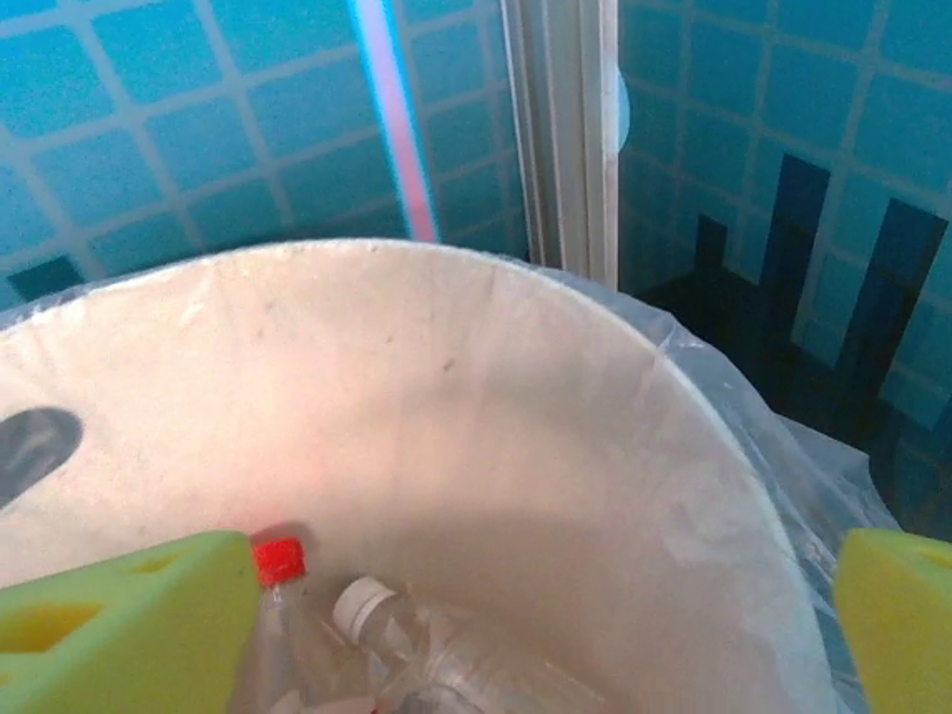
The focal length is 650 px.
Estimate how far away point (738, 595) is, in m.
0.142
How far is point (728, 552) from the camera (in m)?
0.148
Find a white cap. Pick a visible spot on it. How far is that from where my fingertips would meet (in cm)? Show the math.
Where the fingertips would meet: pixel (543, 563), depth: about 9.3 cm
White cap: pixel (368, 593), depth: about 33.0 cm
Forward = object depth - fingertip depth = 33.0 - 9.3 = 23.7 cm
Right of the fingertips: about -8.6 cm
Down from the fingertips: about 10.4 cm
Straight-line distance = sqrt(forward^2 + right^2 + down^2) = sqrt(23.7^2 + (-8.6)^2 + 10.4^2) = 27.3 cm
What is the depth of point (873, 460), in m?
0.275
